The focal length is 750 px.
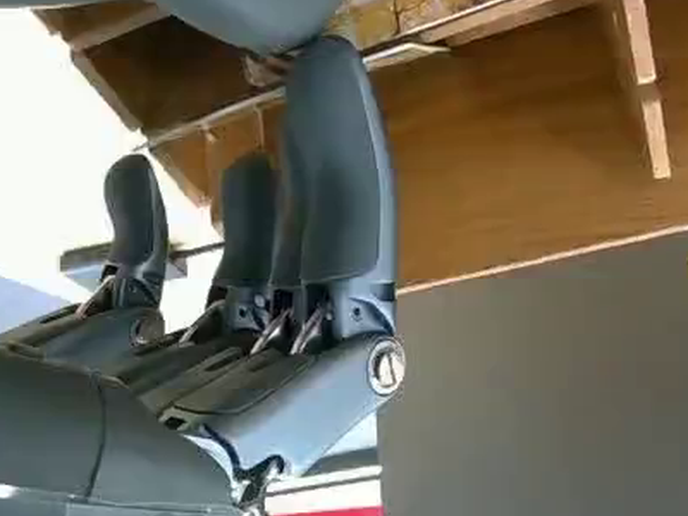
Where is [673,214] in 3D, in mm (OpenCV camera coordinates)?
(72, -10, 162)

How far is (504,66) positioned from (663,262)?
155 millimetres

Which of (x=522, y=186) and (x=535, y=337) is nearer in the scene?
(x=522, y=186)

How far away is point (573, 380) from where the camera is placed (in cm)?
29.5

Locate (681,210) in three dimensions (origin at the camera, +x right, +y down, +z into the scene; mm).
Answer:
(74, -10, 162)

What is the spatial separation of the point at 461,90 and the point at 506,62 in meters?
0.013

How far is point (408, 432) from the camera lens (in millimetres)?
311

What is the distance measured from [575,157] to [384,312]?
0.069m

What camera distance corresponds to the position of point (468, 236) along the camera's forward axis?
178 millimetres

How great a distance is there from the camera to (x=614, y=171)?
17.1 cm

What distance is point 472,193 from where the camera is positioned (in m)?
0.182

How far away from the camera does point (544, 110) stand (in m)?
0.183

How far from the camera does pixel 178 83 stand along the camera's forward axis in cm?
16.0

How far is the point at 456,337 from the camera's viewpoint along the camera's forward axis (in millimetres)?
326

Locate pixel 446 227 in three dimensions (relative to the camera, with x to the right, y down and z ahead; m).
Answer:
(0.025, -0.007, 0.181)

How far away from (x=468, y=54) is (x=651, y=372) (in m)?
0.155

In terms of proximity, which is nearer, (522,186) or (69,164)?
(522,186)

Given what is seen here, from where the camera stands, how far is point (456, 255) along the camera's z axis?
177 mm

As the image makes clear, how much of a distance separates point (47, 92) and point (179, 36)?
192 millimetres

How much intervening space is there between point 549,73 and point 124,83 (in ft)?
0.339

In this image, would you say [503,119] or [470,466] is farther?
[470,466]
